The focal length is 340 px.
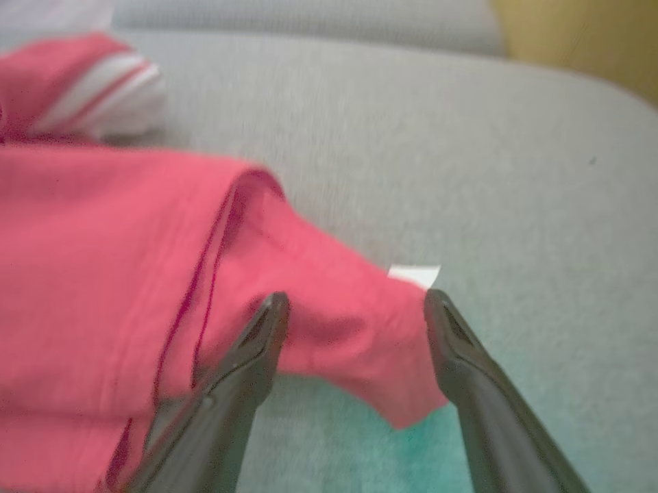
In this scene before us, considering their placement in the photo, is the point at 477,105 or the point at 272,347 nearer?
the point at 272,347

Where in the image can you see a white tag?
[415,273]

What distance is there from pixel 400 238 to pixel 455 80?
190 millimetres

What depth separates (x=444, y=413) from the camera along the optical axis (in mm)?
124

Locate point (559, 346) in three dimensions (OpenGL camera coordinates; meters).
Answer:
(0.103, -0.045, -0.141)

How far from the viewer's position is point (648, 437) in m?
0.119

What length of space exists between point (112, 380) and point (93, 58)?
157mm

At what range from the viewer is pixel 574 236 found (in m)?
0.181

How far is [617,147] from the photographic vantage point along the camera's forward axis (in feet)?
0.802

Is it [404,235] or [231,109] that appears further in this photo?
[231,109]

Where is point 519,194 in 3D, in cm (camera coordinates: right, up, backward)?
(11.4, 3.1, -19.7)

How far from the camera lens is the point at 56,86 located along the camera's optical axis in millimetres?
166

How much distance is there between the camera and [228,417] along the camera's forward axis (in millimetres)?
67

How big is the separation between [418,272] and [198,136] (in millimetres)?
149

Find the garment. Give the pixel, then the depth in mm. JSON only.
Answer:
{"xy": [49, 259], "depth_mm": 122}

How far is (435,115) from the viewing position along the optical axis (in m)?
0.245

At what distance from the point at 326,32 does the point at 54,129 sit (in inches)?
14.58

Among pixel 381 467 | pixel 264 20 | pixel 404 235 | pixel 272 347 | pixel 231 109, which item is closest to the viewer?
pixel 272 347

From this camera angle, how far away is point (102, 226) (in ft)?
0.421
